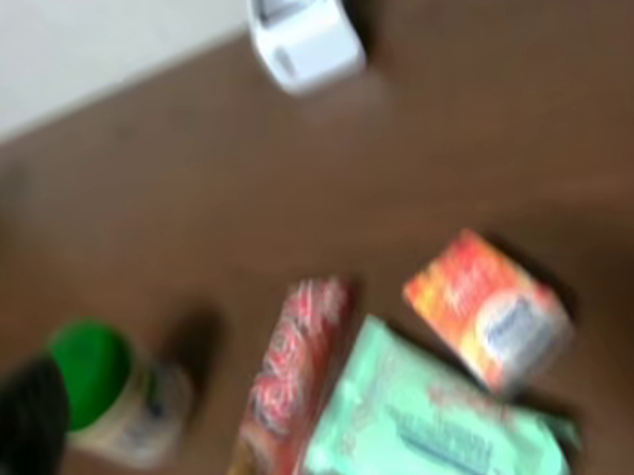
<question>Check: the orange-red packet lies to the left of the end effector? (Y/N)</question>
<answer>N</answer>
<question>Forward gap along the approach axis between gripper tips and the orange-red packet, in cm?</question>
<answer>17.3</answer>
